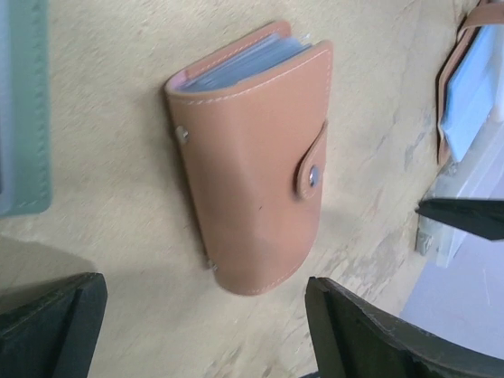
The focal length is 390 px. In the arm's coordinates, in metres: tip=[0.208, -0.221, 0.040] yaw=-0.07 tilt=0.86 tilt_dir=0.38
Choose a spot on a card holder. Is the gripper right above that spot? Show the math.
Card holder: pixel (251, 126)
Spot straight below the gripper: (150, 251)
Offset right in the image ≈ 0.024 m
Offset up in the image ≈ 0.057 m
Image right, in the arm's axes = (cos(yaw), sin(yaw)) = (cos(-0.07), sin(-0.07)) = (0.998, -0.070)
Image up, in the arm's axes = (-sin(yaw), cos(yaw)) = (0.070, 0.998)
Move = offset right × image right + offset up × image up = 0.024 × (0.998, -0.070) + 0.057 × (0.070, 0.998) = (0.028, 0.055) m
Target = tip + move = (0.208, -0.221) + (0.028, 0.055) = (0.236, -0.166) m
Length of the move = √(0.028² + 0.055²) = 0.062 m
Lined up (within 0.02 m)? 0.062 ≥ 0.02, so no
